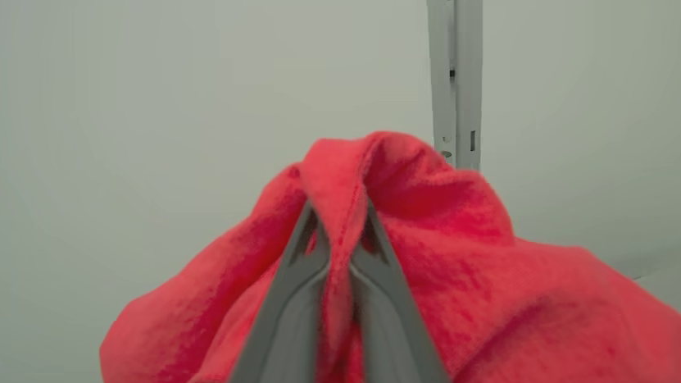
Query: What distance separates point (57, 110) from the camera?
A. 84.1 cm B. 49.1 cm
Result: B.
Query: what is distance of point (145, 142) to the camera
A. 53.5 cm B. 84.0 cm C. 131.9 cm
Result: A.
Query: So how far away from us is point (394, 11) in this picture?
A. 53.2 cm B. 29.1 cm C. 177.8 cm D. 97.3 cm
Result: A.
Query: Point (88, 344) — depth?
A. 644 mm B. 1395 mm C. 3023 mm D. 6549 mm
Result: A.
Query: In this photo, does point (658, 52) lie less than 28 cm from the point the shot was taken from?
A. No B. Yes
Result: A.
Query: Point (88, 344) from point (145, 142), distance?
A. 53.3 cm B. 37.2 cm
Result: B.
